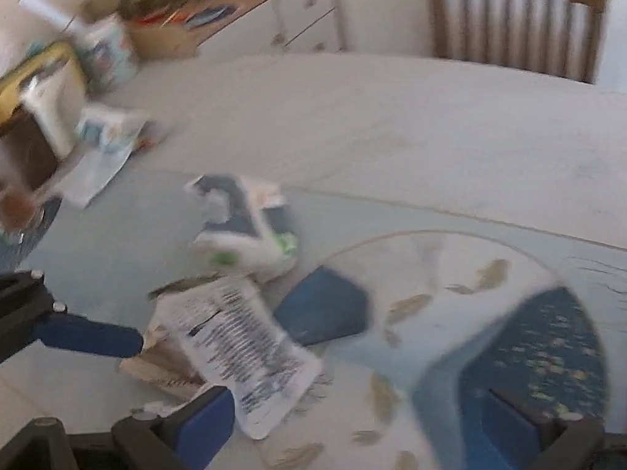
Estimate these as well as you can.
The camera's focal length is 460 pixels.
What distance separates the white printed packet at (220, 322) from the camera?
29.4 centimetres
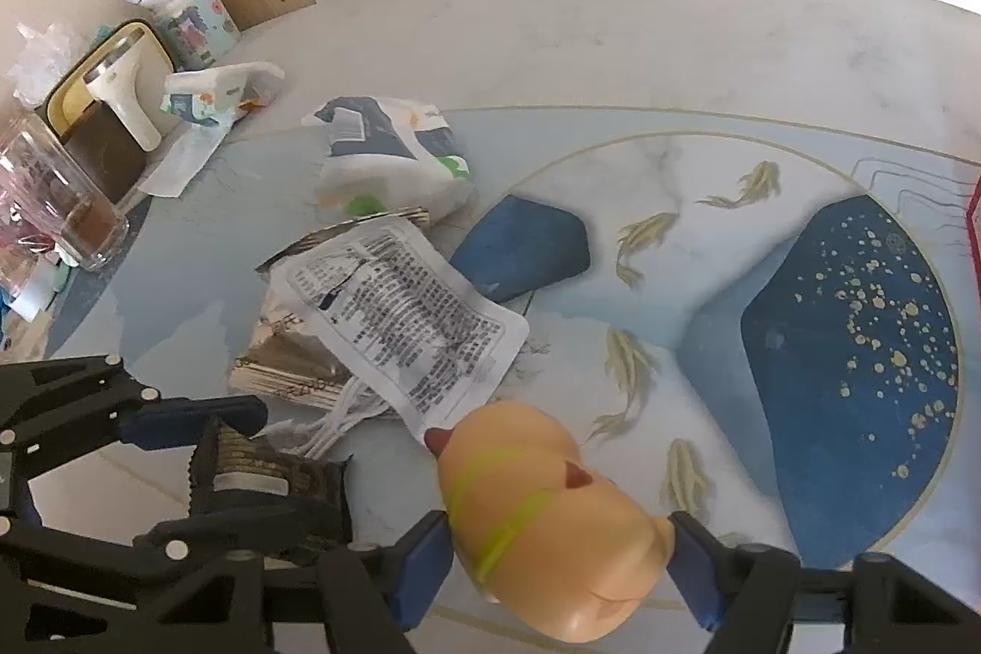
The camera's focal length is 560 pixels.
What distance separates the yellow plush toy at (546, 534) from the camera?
11.7 centimetres
